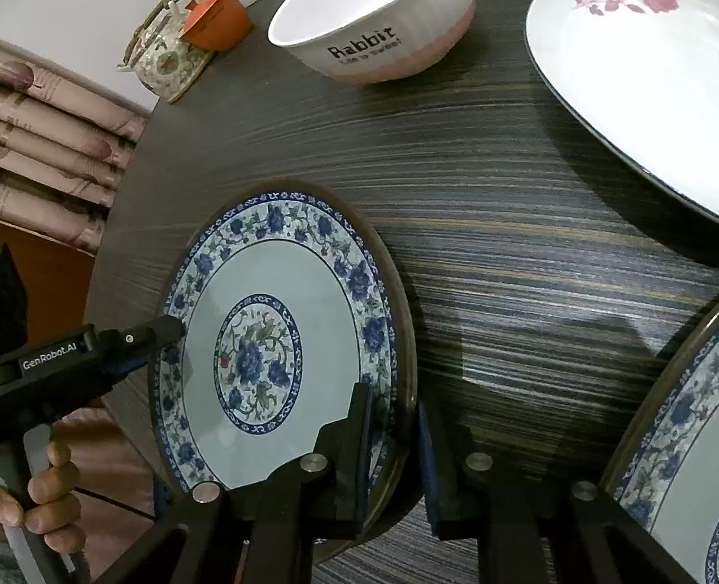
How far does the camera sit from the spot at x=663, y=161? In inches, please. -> 3.4in
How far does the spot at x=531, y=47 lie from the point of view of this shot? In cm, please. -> 9.8cm
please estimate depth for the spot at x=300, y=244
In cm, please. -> 16.2cm
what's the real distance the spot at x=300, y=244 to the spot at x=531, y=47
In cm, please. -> 13.3cm
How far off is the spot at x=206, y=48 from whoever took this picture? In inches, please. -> 13.1in
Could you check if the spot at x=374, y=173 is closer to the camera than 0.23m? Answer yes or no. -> Yes
